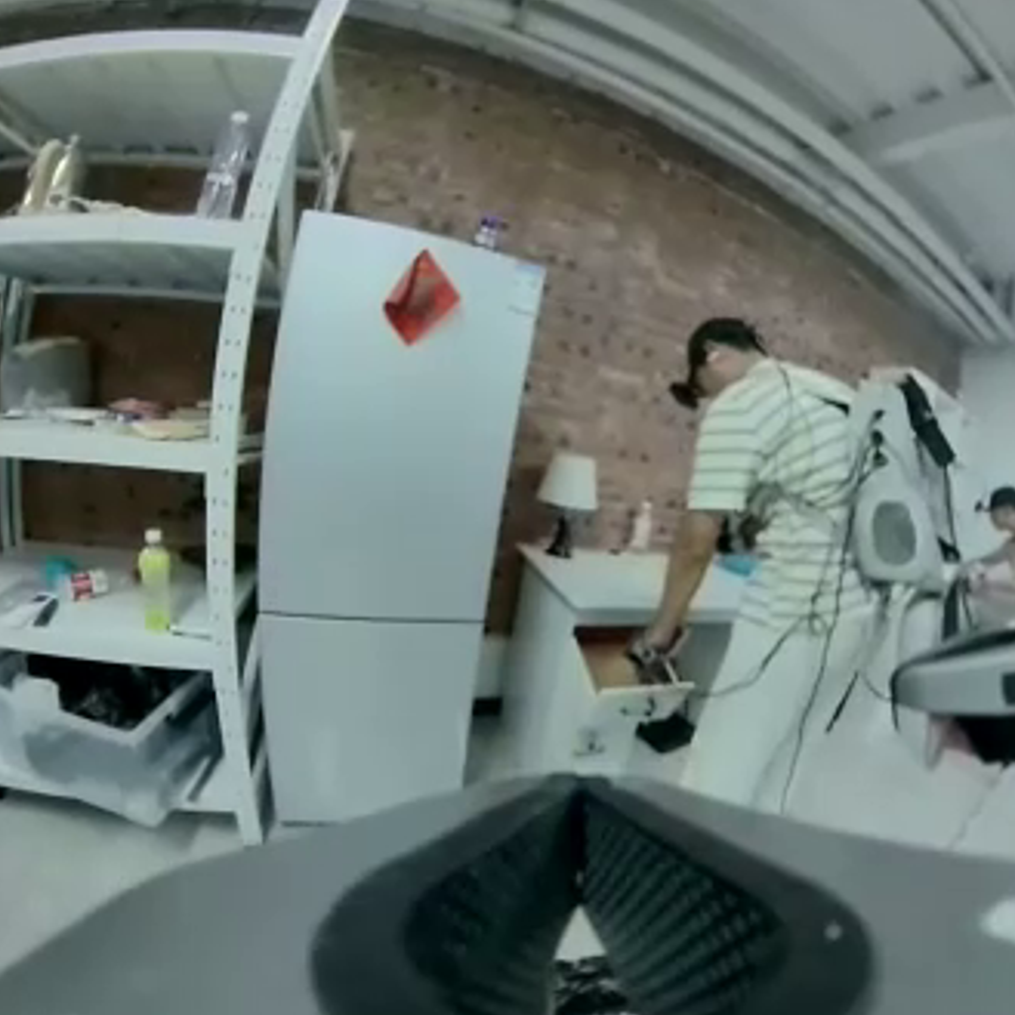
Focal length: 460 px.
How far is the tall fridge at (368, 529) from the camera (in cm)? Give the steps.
Physical size ≈ 52.8 cm
Edges: (260, 512), (495, 551)
Apparent size = √((495 - 260)² + (551 - 512)²) = 238 px
Depth = focal length × physical size / apparent size = 460 × 52.8 / 238 = 102.1 cm
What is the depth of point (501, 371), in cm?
98.9
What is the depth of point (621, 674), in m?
1.430
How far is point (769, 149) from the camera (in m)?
1.486
